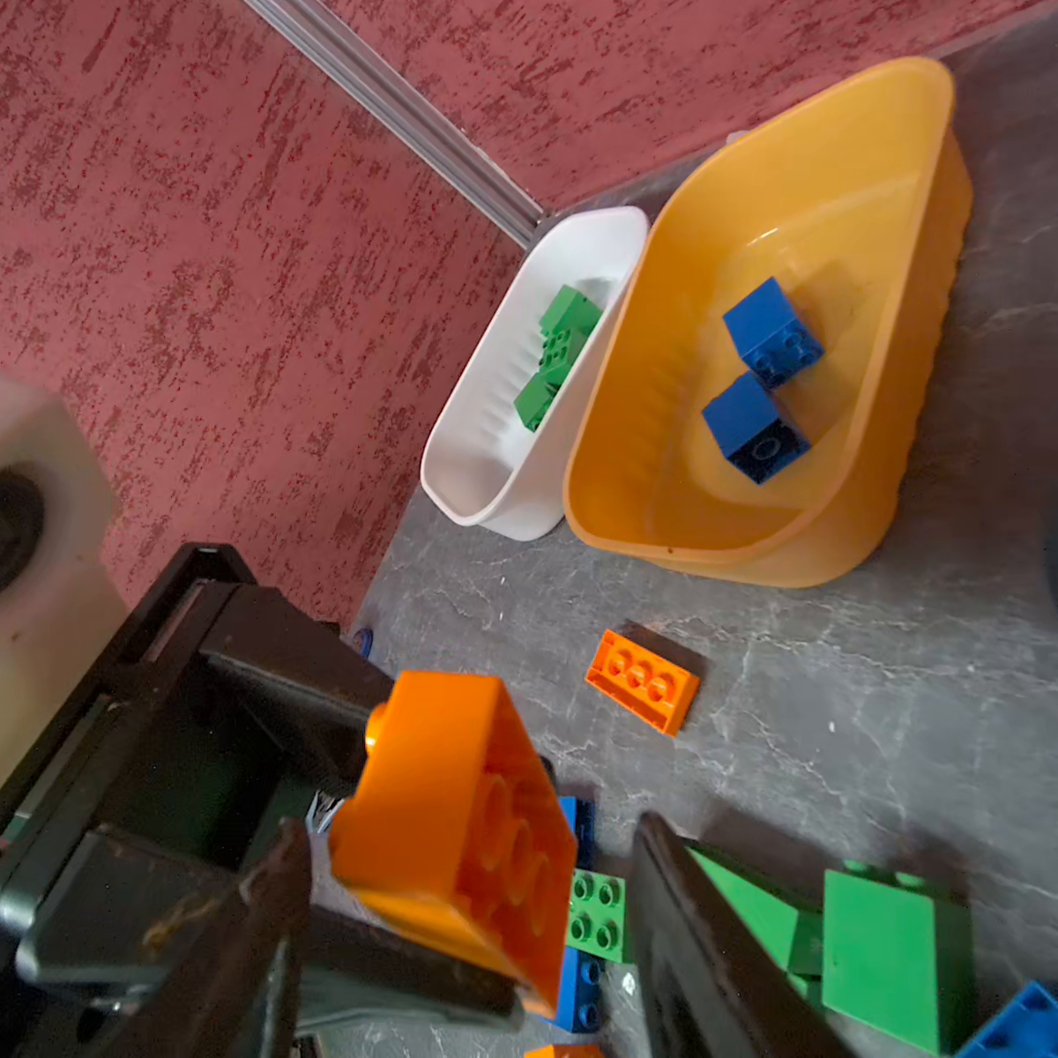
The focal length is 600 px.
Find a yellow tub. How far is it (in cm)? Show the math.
Pixel: (816, 183)
Endpoints: (635, 272), (937, 349)
Size in the image = √((937 - 635)² + (349 - 272)²) = 312 px
Actual size ≈ 17.1 cm
Depth = focal length × actual size / size in the image = 600 × 17.1 / 312 = 32.9 cm
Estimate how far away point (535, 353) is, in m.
0.548
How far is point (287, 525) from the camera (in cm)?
68.8
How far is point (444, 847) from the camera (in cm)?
8.5
